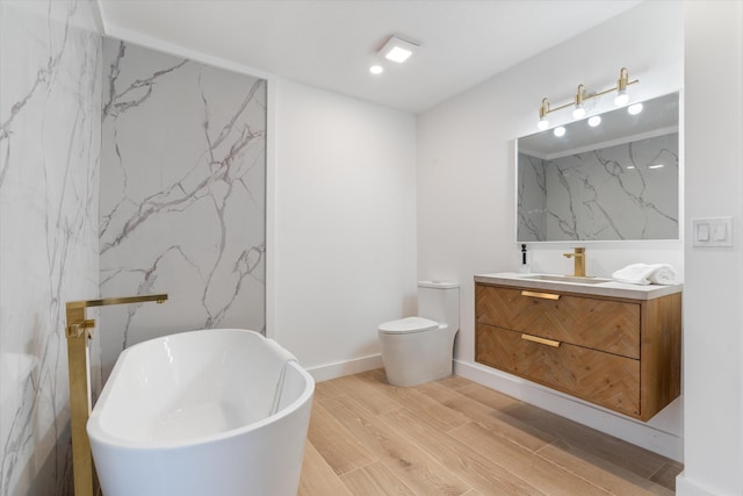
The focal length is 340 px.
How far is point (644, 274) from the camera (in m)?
1.642
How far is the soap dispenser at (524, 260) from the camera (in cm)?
241.4
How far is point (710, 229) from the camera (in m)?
1.351
